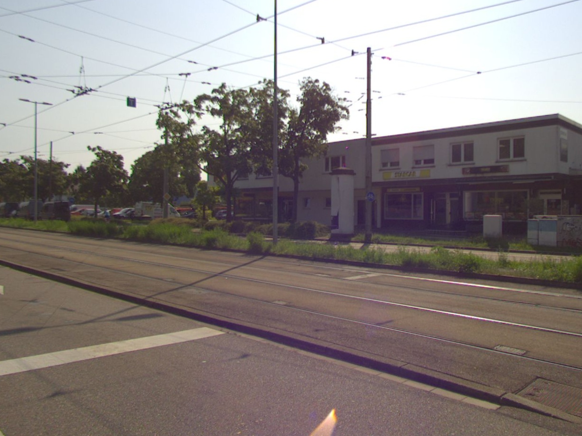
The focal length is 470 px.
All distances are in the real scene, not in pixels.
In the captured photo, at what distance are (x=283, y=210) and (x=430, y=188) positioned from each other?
16626 millimetres

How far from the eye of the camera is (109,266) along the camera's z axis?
1449 centimetres

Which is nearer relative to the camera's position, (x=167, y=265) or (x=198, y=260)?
(x=167, y=265)

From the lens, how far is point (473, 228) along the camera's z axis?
25919mm

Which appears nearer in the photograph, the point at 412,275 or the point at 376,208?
the point at 412,275

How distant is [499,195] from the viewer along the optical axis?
34440mm

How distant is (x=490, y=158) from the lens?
28108mm

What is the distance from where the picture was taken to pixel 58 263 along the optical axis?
1552 centimetres

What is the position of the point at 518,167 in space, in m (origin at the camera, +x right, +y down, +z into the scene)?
(13.51, -2.87, 26.80)

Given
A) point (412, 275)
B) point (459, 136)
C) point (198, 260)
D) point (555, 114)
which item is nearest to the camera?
point (412, 275)

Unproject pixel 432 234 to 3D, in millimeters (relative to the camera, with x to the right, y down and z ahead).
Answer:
(9364, 1063, 30427)

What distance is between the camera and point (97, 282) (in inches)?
426

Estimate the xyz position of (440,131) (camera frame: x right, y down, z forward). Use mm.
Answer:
(10025, -5610, 30482)

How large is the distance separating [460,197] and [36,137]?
1340 inches

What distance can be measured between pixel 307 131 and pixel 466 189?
38.0 ft

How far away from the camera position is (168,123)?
125 feet

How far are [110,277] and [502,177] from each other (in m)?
23.4

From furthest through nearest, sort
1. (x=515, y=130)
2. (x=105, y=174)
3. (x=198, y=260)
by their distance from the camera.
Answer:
1. (x=105, y=174)
2. (x=515, y=130)
3. (x=198, y=260)

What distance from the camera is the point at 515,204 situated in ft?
122

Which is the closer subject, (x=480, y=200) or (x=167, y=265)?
(x=167, y=265)

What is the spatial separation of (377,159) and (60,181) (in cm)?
5357

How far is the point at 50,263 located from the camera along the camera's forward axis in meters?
15.4

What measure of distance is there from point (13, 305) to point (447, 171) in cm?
2690
